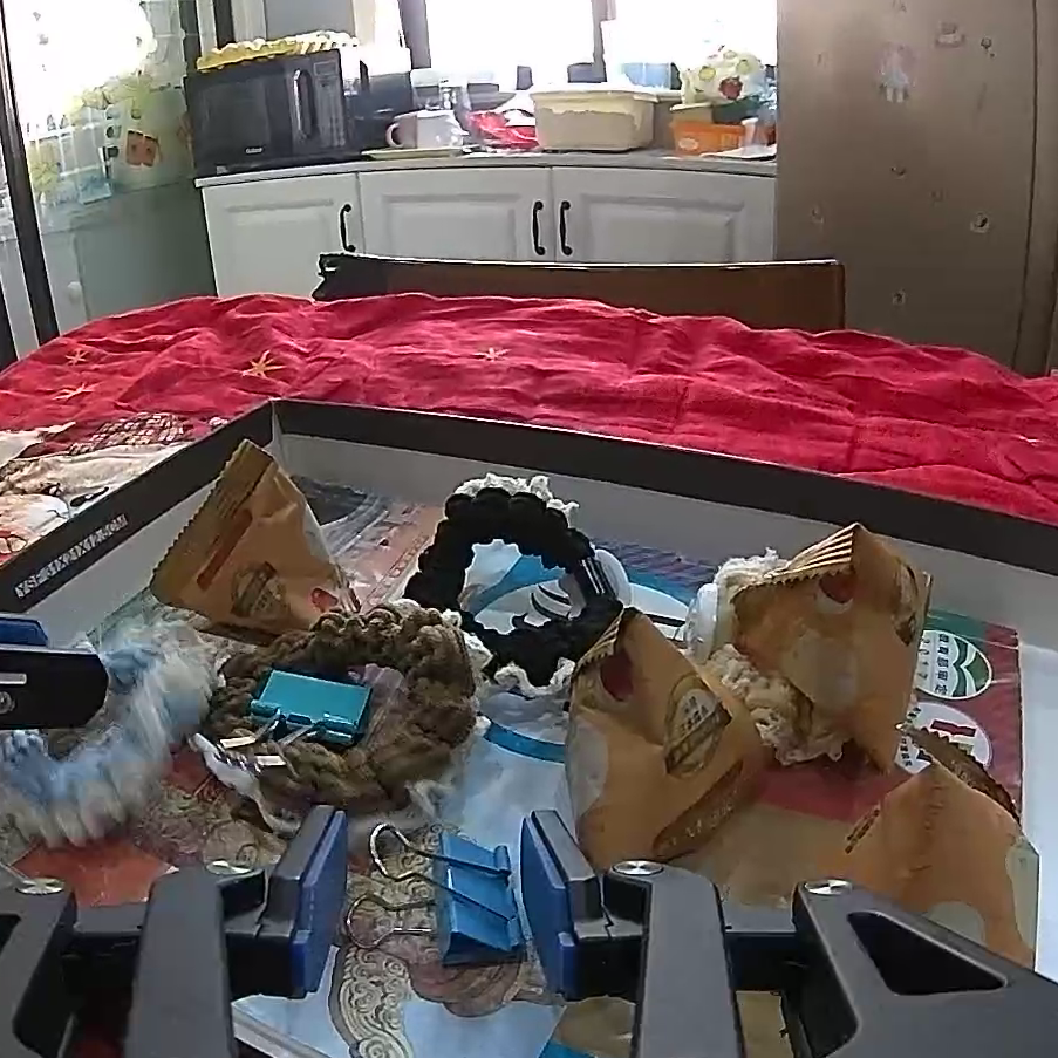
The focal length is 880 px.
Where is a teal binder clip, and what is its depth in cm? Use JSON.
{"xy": [309, 702], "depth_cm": 20.3}
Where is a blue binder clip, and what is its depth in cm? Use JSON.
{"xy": [471, 901], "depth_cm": 15.8}
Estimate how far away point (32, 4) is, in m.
1.43
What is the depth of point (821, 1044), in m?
0.07
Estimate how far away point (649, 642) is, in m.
0.16
